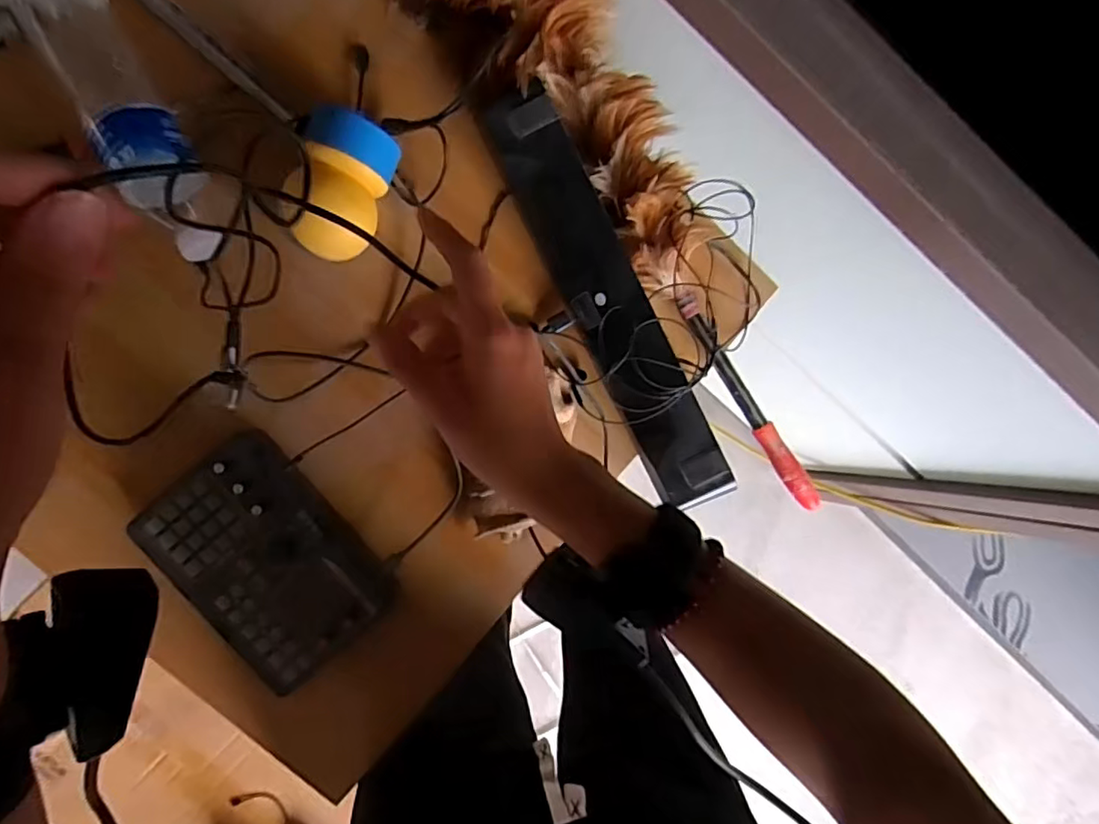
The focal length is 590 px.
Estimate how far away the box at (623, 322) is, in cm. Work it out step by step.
Edges: (503, 96), (706, 501)
Physical size ≈ 37.9 cm
Size in pixels = √((706 − 503)² + (501 − 96)²) = 453 px
Depth = focal length × physical size ÷ size in pixels = 590 × 37.9 ÷ 453 = 49.4 cm
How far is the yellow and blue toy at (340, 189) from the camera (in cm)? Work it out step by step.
Edges: (362, 114), (314, 255)
Physical size ≈ 11.3 cm
Size in pixels = √((362 − 314)² + (255 − 114)²) = 149 px
Depth = focal length × physical size ÷ size in pixels = 590 × 11.3 ÷ 149 = 44.7 cm
